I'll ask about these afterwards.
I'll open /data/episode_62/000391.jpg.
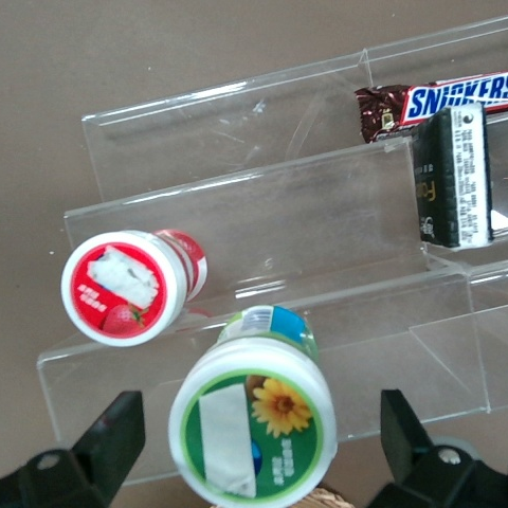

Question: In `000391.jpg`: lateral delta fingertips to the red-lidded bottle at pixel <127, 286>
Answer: Just about 2.6 in to the left.

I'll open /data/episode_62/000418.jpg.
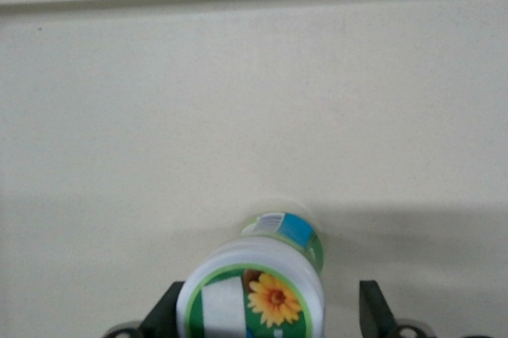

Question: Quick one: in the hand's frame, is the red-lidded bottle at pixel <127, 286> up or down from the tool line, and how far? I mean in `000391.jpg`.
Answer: Moving 1.3 in up aligns it.

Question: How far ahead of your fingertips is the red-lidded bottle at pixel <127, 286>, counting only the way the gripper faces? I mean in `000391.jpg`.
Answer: That'd be 1.5 in.

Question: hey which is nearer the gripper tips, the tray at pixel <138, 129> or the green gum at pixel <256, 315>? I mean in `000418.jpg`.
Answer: The green gum — that one's closer.

